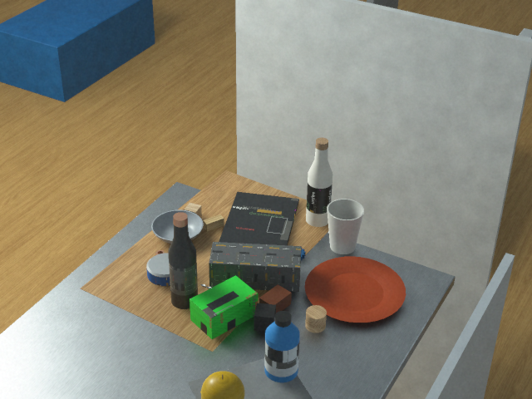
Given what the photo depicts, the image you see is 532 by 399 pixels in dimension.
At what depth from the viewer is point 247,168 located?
2.697 metres

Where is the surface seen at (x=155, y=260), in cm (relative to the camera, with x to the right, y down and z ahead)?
(-25.2, 14.0, 206.6)

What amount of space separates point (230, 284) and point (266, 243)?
23.4 cm

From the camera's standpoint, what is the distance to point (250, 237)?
218.3 centimetres

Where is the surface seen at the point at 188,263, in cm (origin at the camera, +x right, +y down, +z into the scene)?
(-16.5, 13.7, 191.5)

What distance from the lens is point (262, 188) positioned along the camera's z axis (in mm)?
2372

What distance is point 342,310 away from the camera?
197.7cm

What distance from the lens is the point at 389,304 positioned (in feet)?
6.529

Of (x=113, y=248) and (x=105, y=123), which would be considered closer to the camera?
(x=113, y=248)

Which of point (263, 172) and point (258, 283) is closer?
point (258, 283)

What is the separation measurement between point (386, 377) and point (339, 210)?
18.69 inches

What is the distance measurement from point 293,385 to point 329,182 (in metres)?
0.631

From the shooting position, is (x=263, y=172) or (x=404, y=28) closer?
(x=404, y=28)

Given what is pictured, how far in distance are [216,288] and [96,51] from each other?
9.540 ft

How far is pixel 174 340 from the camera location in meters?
1.906

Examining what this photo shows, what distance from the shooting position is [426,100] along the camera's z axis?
2.274 m

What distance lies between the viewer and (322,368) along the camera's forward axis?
1844 millimetres
